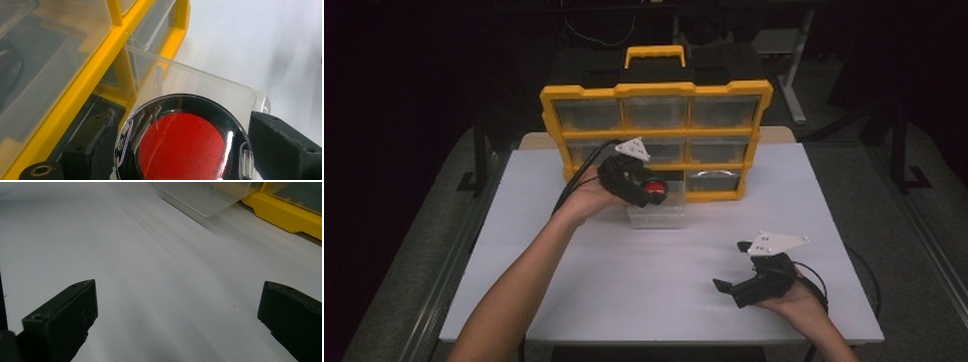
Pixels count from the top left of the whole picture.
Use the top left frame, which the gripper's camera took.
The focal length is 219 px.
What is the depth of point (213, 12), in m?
0.338
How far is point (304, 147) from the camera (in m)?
0.069
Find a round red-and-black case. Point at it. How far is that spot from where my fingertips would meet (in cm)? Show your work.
Where the fingertips would meet: pixel (183, 125), depth ~ 11.2 cm
Round red-and-black case: pixel (182, 160), depth ~ 8.2 cm
Forward = object depth - fingertip depth = 8.2 - 11.2 = -3.0 cm
Right of the fingertips ~ -0.3 cm
Down from the fingertips ~ 1.2 cm
Distance = sqrt(forward**2 + right**2 + down**2) = sqrt((-3.0)**2 + (-0.3)**2 + 1.2**2) = 3.2 cm
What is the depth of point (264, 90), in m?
0.270
